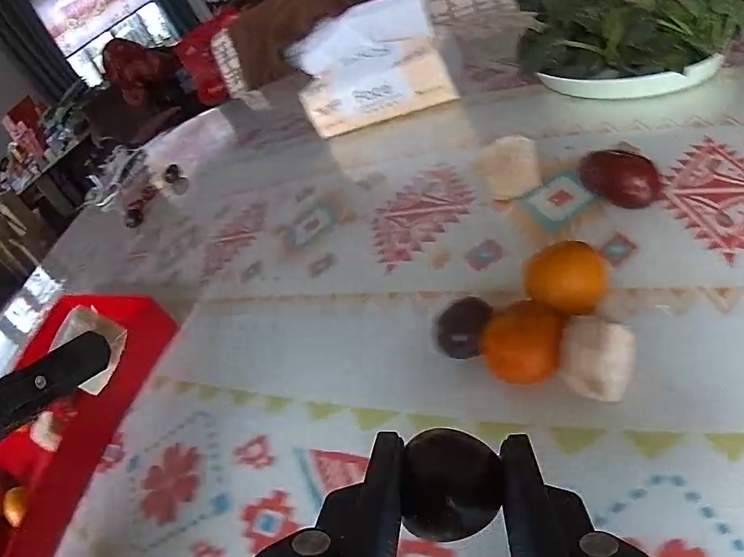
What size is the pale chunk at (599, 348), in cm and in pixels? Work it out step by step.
True size ≈ 3.0 cm
Edges: (591, 399), (604, 318)
Apparent size = √((604 - 591)² + (399 - 318)²) = 82 px
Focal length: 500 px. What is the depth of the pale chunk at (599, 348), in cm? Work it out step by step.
Depth = focal length × true size / apparent size = 500 × 3.0 / 82 = 18.3 cm
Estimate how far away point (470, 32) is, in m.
0.551
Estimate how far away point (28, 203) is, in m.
3.238
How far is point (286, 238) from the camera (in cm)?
36.3
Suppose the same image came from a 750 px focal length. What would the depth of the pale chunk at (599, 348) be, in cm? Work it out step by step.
Depth = focal length × true size / apparent size = 750 × 3.0 / 82 = 27.4 cm
